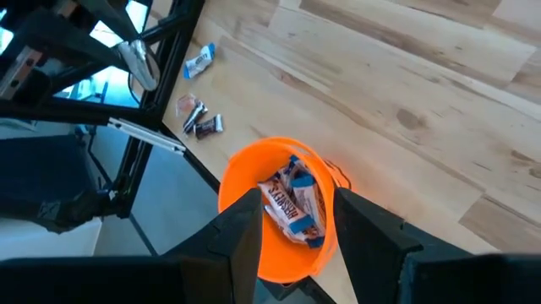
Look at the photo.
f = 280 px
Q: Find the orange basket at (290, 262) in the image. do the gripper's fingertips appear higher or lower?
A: higher
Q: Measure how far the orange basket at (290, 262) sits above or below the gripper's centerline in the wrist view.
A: down by 17 centimetres
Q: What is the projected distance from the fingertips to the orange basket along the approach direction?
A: 16 centimetres
